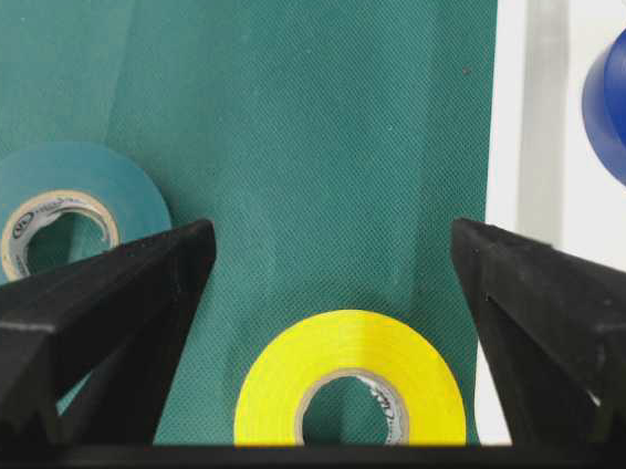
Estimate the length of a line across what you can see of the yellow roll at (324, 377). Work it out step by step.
Actual size ≈ 6.6 cm
Edges: (245, 378), (453, 376)
Size in the image = sqrt((453 - 245)^2 + (378 - 376)^2) = 208 px
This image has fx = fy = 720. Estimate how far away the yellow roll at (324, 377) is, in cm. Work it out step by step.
Depth = focal length * actual size / size in the image = 720 * 6.6 / 208 = 22.8 cm
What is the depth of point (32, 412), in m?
0.082
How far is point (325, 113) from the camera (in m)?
0.269
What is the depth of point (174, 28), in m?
0.271
